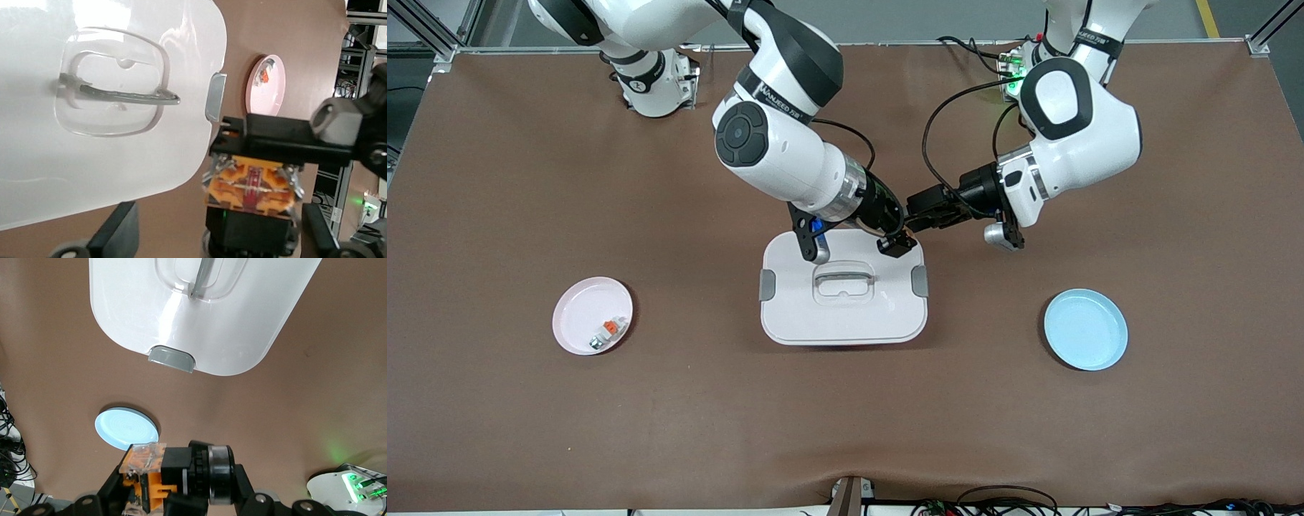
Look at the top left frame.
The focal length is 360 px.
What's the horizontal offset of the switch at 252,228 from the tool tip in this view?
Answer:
Right by 0.016 meters.
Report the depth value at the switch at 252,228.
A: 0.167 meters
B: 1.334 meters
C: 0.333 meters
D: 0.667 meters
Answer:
A: 0.167 meters
